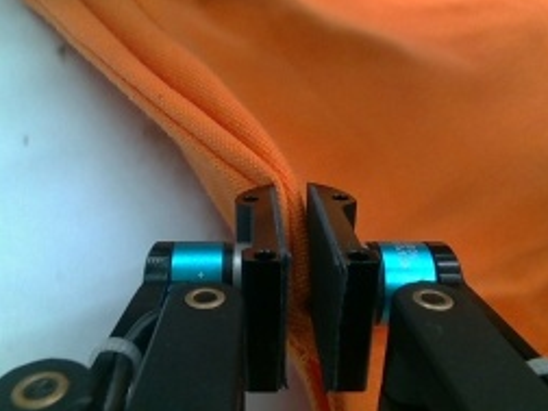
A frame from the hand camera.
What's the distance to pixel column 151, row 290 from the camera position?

It's about 3.2 in away.

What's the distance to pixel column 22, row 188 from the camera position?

It's about 5.3 in away.

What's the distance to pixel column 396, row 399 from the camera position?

It's about 3.0 in away.

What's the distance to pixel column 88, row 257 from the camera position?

It's about 4.9 in away.

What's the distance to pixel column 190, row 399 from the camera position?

It's about 2.1 in away.

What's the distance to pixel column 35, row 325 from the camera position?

It's about 4.4 in away.

